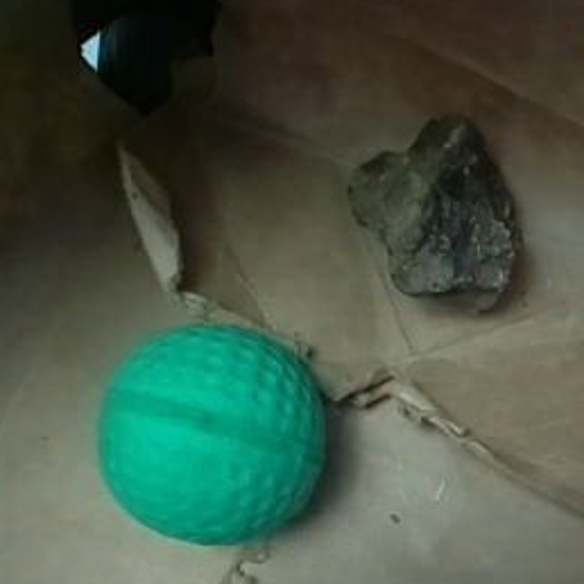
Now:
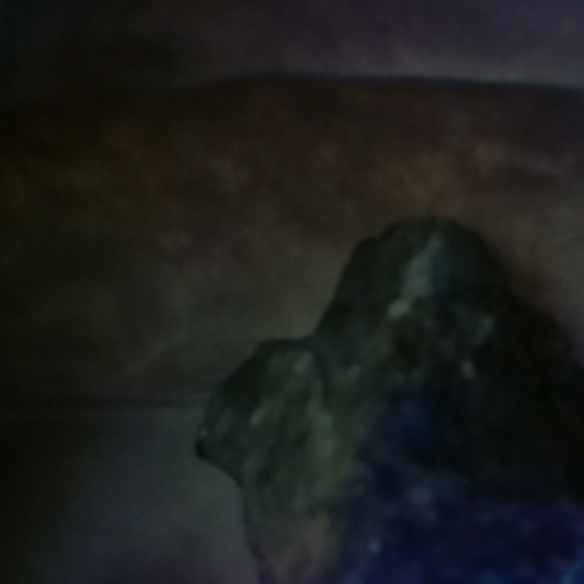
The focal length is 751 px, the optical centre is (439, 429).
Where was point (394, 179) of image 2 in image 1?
[446, 97]
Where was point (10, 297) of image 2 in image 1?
[274, 79]
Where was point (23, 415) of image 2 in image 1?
[252, 131]
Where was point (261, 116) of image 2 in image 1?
[407, 53]
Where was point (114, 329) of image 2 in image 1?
[310, 110]
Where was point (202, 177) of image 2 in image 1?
[374, 65]
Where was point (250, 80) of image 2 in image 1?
[409, 40]
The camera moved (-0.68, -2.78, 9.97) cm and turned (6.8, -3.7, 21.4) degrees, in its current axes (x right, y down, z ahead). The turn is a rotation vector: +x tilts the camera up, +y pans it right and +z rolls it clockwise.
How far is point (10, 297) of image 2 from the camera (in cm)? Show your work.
Same point in image 1: (274, 79)
Lens distortion: too large to triangulate
Estimated depth ≈ 6.7 cm
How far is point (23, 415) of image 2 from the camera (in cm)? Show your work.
Same point in image 1: (252, 131)
Lens distortion: too large to triangulate
Estimated depth ≈ 7.5 cm
